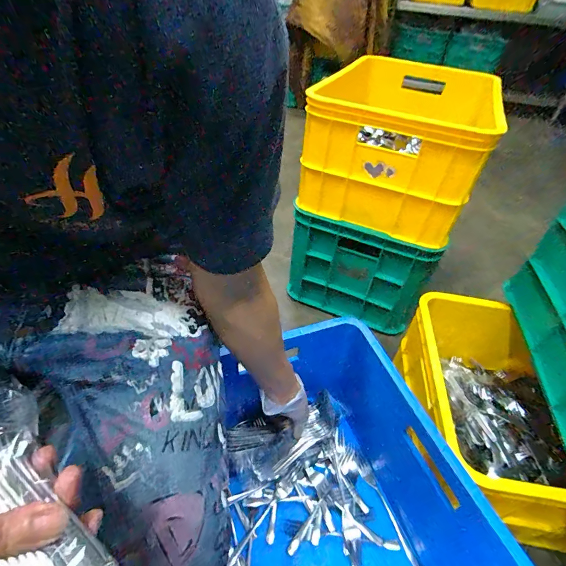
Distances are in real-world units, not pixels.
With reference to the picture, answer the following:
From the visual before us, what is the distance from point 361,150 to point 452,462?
0.54 m

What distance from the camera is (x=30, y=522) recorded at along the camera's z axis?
185 mm

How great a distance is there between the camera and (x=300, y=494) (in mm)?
612

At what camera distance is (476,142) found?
21.80 inches

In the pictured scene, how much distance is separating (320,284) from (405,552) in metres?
0.57

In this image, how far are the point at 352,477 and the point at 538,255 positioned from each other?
53.3 centimetres

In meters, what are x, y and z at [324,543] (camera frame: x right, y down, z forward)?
(0.070, 0.441, 0.568)

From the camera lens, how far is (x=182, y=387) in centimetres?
34.5

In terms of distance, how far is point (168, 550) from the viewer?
27.7cm

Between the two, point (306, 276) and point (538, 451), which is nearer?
point (538, 451)

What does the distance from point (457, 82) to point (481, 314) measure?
2.107ft

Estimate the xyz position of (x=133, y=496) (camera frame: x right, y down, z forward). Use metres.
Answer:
(-0.128, 0.183, 0.288)

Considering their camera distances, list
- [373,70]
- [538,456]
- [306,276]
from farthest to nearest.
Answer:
1. [373,70]
2. [306,276]
3. [538,456]

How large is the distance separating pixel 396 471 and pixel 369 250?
45.1 cm

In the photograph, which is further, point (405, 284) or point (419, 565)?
point (405, 284)

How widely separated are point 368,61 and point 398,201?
1.911 feet

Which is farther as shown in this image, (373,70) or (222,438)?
(373,70)

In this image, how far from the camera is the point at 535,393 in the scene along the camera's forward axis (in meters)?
0.72

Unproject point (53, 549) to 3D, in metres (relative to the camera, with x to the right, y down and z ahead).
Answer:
(-0.132, 0.153, 0.193)

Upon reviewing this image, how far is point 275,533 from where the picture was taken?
574 millimetres

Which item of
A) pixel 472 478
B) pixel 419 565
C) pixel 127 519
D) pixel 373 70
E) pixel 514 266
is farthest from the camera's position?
pixel 514 266

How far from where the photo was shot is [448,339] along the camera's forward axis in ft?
2.97

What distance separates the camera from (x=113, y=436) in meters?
0.31
